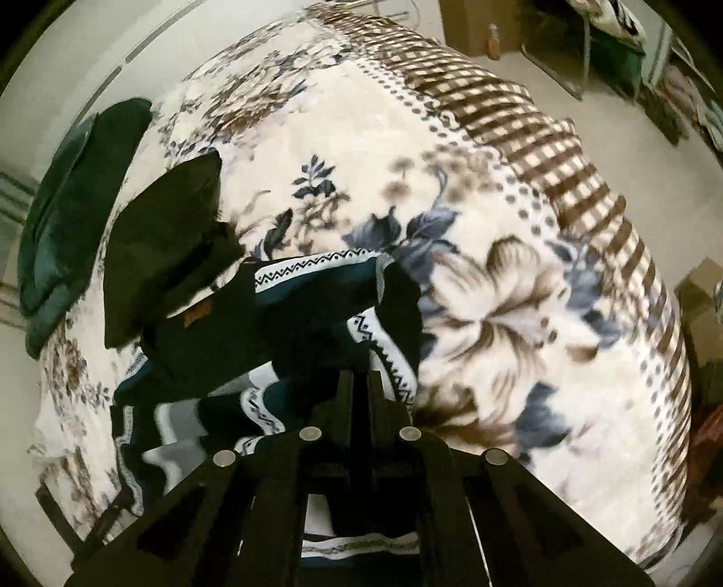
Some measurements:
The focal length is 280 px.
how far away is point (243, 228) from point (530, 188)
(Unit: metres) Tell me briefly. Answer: Straight-line distance, point (530, 188) to point (243, 228): 0.33 m.
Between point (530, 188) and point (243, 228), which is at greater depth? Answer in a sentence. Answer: Comparing how far point (530, 188) and point (243, 228) are from the camera, the farther is point (243, 228).
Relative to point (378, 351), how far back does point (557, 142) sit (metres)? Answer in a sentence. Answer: The difference in camera distance, point (557, 142) minus point (378, 351), is 0.04 m.
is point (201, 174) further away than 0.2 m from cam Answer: yes
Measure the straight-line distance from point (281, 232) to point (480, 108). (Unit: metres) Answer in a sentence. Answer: Measured in 3D, the distance from point (281, 232) to point (480, 108) is 0.30 m.
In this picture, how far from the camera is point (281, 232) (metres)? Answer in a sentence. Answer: The estimated depth of point (281, 232) from the camera is 0.29 m.
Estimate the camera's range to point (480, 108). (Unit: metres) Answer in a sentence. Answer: The scene depth at point (480, 108) is 0.27 m.
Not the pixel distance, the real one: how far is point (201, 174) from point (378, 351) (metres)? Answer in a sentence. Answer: Point (201, 174) and point (378, 351) sit about 0.36 m from each other.
